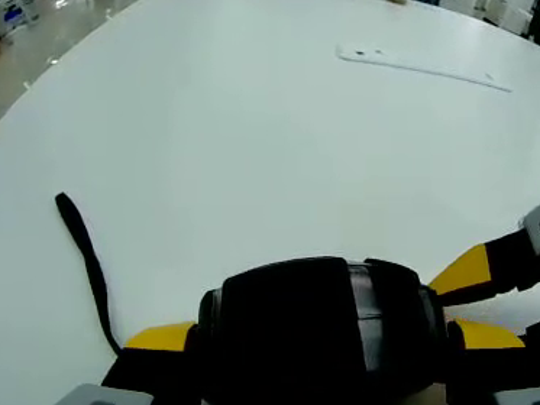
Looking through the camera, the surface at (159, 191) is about 0.212 m away.
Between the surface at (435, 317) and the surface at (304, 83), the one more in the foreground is the surface at (435, 317).
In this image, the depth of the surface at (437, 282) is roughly 0.133 m.
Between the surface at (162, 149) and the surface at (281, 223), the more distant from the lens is the surface at (162, 149).
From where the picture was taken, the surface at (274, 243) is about 0.187 m away.
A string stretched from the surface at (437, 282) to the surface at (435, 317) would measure 0.064 m.
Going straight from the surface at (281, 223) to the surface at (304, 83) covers 0.188 m.
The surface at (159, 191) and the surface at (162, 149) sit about 0.046 m from each other.
